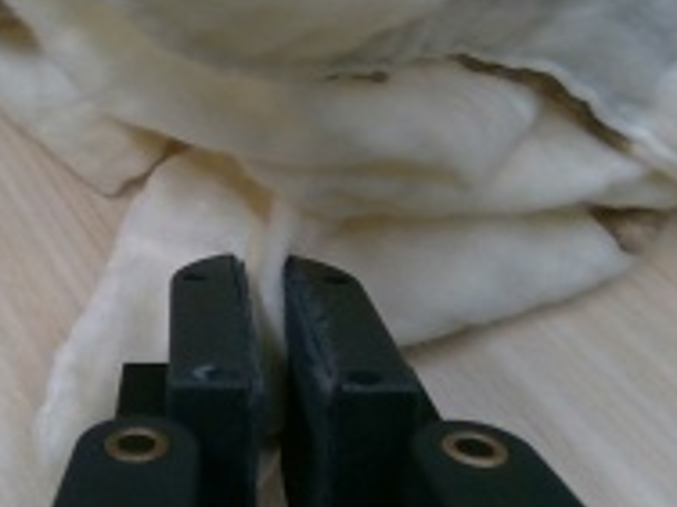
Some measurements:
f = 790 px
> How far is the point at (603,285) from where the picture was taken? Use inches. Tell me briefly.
It's roughly 5.0 inches from the lens.
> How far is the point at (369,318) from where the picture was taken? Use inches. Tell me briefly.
It's roughly 3.4 inches from the lens.
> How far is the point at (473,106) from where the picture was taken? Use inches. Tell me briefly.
It's roughly 3.8 inches from the lens.
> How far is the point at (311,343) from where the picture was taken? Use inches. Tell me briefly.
It's roughly 3.2 inches from the lens.
